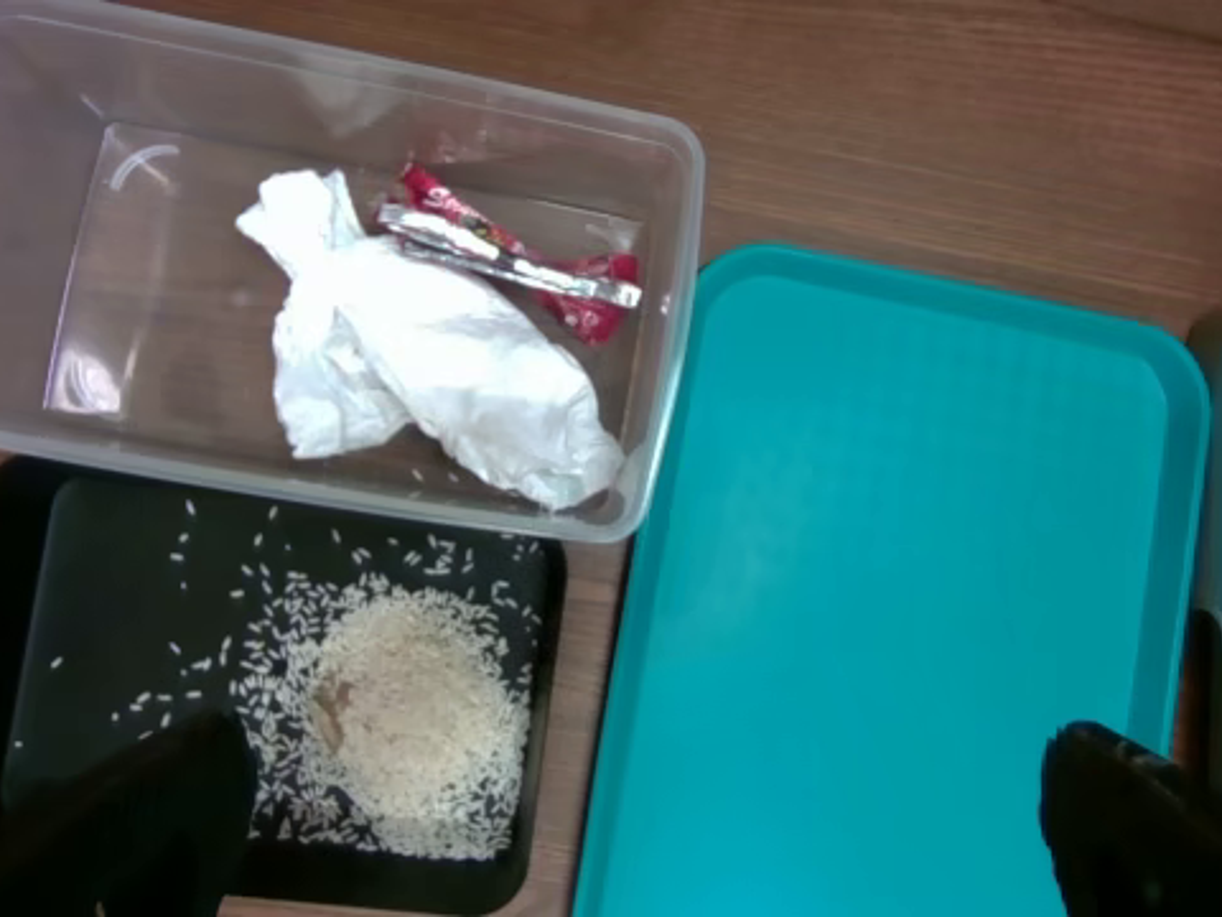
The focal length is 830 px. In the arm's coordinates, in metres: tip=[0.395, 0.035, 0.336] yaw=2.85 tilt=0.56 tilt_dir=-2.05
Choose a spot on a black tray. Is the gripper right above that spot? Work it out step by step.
Black tray: at (92, 607)
Where the gripper would land: (574, 582)
Offset right in the image ≈ -0.238 m
Offset up in the image ≈ -0.015 m
Image right, in the arm's axes = (cos(yaw), sin(yaw)) = (cos(2.85), sin(2.85)) = (-0.958, 0.287)
Image up, in the arm's axes = (-sin(yaw), cos(yaw)) = (-0.287, -0.958)
Move = offset right × image right + offset up × image up = -0.238 × (-0.958, 0.287) + (-0.015) × (-0.287, -0.958) = (0.232, -0.054) m
Goal = tip + move = (0.395, 0.035) + (0.232, -0.054) = (0.627, -0.019) m
Length of the move = √(0.232² + (-0.054)²) = 0.238 m
Lined up (within 0.02 m)? 0.238 ≥ 0.02, so no
